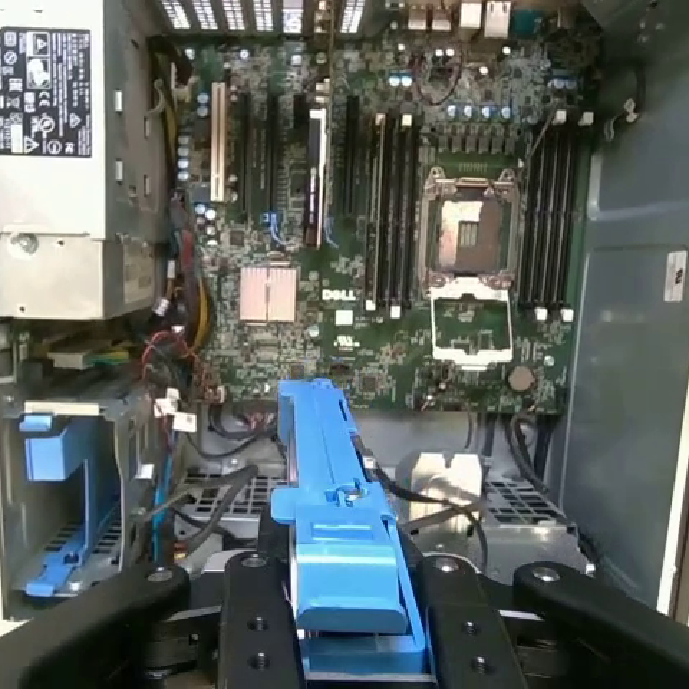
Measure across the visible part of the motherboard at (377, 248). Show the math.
Real size ≈ 29.8 cm
Edges: (371, 406), (387, 27)
Size in pixels = sqrt((387 - 371)^2 + (406 - 27)^2) = 379 px
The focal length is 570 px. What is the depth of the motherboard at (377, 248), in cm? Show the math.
Distance from the camera = focal length * real size / size in pixels = 570 * 29.8 / 379 = 44.8 cm
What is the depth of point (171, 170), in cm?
45.0
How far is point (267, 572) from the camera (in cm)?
10.7
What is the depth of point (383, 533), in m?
0.114
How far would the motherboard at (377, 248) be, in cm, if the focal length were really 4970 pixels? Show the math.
Distance from the camera = focal length * real size / size in pixels = 4970 * 29.8 / 379 = 390.8 cm
